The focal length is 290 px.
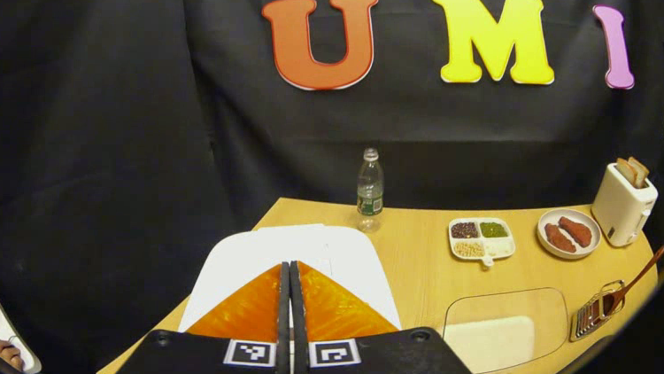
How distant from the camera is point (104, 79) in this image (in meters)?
0.467

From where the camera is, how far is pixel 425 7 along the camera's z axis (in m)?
0.528

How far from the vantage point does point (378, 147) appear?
0.699 meters

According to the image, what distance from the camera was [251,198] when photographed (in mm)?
841

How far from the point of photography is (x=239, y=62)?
0.681 meters

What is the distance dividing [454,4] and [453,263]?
65.9 centimetres

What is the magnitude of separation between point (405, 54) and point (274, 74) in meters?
0.355

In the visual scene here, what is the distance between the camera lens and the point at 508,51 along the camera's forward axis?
52.2 centimetres

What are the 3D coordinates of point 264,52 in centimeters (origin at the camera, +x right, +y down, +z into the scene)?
(-18.0, -41.1, 67.0)

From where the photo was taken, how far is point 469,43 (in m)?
0.543

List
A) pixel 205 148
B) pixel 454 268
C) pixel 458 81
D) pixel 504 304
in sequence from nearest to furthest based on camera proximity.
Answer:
pixel 504 304
pixel 454 268
pixel 458 81
pixel 205 148

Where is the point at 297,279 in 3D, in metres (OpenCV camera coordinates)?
(-0.015, 0.053, 0.133)

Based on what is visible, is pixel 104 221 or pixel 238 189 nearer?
pixel 104 221

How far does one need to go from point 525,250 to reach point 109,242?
998mm

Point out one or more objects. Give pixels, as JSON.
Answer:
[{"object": "rice cooker", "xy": [335, 253]}]

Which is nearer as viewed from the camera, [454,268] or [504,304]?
[504,304]

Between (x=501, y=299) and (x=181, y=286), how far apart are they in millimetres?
915

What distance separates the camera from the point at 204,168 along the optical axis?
811 millimetres
